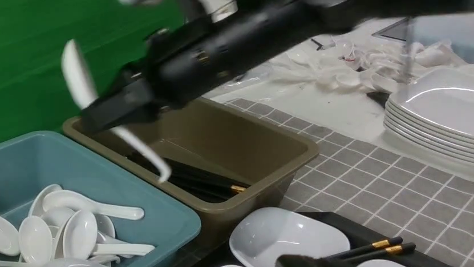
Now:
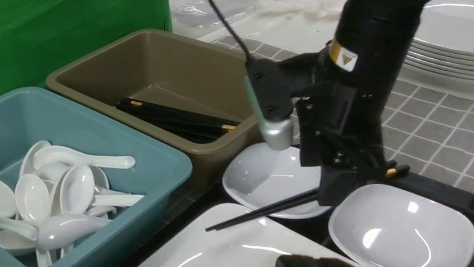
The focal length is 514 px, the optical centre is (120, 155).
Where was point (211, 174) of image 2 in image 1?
[219, 233]
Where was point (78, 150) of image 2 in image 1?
[88, 196]
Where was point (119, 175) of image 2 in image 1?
[127, 226]
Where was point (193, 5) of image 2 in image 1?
hidden
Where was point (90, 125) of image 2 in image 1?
[102, 174]
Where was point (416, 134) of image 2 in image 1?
[422, 213]
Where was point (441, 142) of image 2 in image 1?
[447, 223]
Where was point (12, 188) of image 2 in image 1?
[17, 228]
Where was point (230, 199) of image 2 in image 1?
[236, 261]
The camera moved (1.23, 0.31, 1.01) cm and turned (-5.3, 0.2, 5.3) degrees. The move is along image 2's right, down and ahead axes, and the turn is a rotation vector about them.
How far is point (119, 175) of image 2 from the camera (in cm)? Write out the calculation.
In image 1: (127, 226)
Lens distortion: small
Without the rotation = (127, 226) rotated by (5.3, -0.2, -5.3) degrees = (129, 177)
Shift in x = 129 − 119 = 10 px
Pixels from centre = 129 − 120 = 9 px
Depth = (focal length × move right − pixels from centre × move ahead) ÷ shift = (514 × 1.23 − 9 × 1.01) ÷ 10 = (632.22 − 9.09) ÷ 10 = 623.13 ÷ 10 = 62.3 cm
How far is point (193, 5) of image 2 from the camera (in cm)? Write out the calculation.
In image 1: hidden, so can't triangulate
Estimated depth ≈ 112.0 cm
